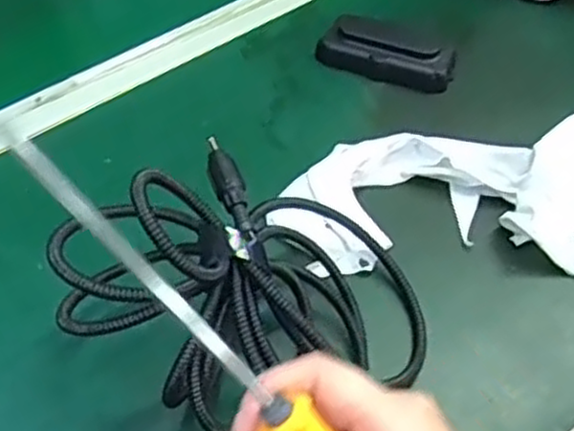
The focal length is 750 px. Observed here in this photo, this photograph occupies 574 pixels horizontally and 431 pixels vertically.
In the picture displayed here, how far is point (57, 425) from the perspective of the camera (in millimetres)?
441

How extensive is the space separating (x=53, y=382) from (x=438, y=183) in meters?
0.293

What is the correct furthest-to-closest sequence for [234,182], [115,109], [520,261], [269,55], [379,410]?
[269,55] → [115,109] → [520,261] → [234,182] → [379,410]

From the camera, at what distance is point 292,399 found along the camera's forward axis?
29.1cm

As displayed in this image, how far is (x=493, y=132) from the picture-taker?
0.589m

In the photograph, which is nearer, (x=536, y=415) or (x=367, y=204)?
(x=536, y=415)

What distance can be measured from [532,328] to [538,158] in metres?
0.116

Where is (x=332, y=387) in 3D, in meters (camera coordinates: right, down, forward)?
(0.018, 0.068, 0.298)

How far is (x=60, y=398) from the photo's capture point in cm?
45.0

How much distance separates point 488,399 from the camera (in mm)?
448

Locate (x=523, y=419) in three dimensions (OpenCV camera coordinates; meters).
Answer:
(0.136, 0.117, 0.441)

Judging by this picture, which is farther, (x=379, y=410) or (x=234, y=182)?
(x=234, y=182)

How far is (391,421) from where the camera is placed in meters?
0.294

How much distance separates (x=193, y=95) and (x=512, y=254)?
0.264 metres

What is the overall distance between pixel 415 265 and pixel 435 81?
16.6 cm

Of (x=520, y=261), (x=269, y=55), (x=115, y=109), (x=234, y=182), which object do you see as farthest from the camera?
(x=269, y=55)

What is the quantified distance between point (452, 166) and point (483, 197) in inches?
1.24

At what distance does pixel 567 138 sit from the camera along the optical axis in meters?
0.514

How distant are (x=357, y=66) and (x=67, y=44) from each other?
1576 mm

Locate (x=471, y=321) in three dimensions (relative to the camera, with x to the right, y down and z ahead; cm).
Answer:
(11.4, 6.6, 47.2)

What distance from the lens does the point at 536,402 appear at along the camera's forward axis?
445 millimetres

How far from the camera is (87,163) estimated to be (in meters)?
0.558

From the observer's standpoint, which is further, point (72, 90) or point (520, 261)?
point (72, 90)
